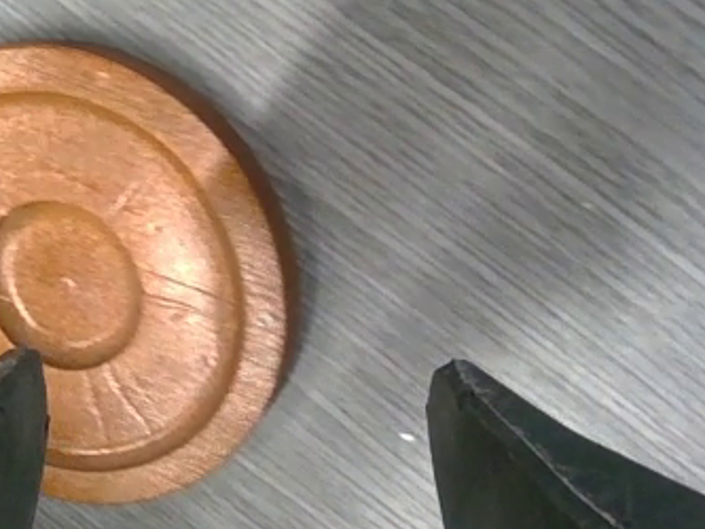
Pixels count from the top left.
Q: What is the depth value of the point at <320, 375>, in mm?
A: about 206 millimetres
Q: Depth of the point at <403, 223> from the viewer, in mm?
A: about 192 millimetres
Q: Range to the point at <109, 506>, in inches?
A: about 9.0 inches
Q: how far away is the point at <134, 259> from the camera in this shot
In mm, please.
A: about 197 millimetres
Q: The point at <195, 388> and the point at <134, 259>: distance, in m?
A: about 0.032 metres
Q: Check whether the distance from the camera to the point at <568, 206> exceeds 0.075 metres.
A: yes
